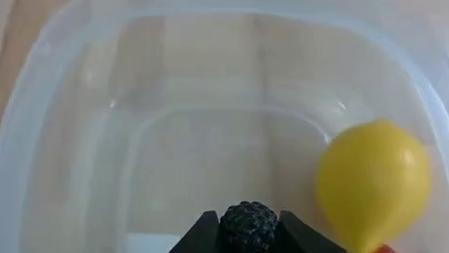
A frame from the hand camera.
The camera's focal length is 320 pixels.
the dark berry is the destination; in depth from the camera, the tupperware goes closer
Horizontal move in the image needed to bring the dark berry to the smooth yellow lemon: right.
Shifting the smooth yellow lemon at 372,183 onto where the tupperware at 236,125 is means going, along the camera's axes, 51 millimeters to the left, 29 millimeters up and 45 millimeters forward.
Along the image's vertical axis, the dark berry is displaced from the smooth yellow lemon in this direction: down.
